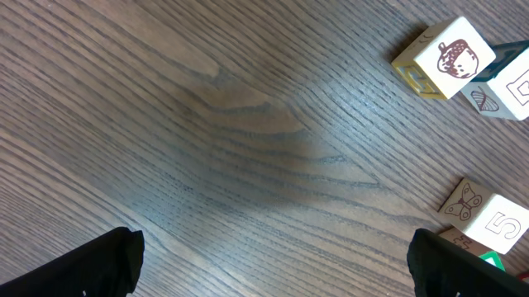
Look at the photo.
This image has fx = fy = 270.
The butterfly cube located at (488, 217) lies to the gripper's right.
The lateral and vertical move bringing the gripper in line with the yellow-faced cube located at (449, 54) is 3.8 inches right and 2.2 inches up.
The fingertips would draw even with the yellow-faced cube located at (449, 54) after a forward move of 2.9 inches.
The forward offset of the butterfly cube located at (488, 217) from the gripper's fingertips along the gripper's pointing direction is 2.1 inches.
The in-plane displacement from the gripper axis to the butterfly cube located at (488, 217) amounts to 5.2 inches right and 1.3 inches down.
